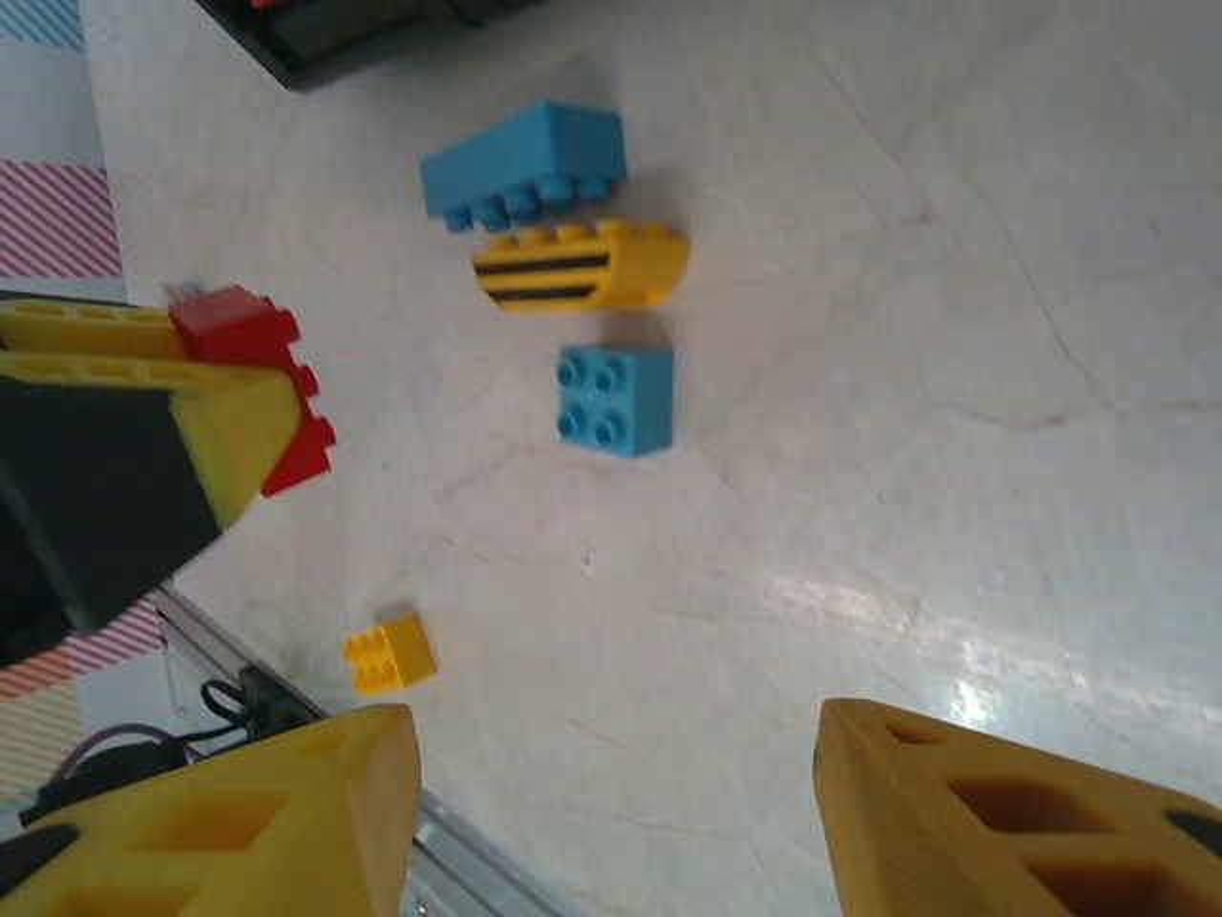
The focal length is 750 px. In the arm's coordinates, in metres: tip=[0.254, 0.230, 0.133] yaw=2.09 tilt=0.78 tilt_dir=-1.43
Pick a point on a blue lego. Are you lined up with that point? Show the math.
Blue lego: at (548, 161)
Spot straight below the gripper: (955, 529)
Gap right in the image ~ -0.103 m
Gap up in the image ~ 0.094 m
Image right, in the arm's axes = (cos(yaw), sin(yaw)) = (cos(2.09), sin(2.09)) = (-0.496, 0.868)
Image up, in the arm's axes = (-sin(yaw), cos(yaw)) = (-0.868, -0.496)
Move = gap right * image right + gap up * image up = -0.103 * (-0.496, 0.868) + 0.094 * (-0.868, -0.496) = (-0.031, -0.136) m
New position = tip + move = (0.254, 0.230) + (-0.031, -0.136) = (0.223, 0.094) m
Length of the move = sqrt((-0.031)**2 + (-0.136)**2) = 0.139 m
Lined up (within 0.02 m)? 0.139 >= 0.02, so no
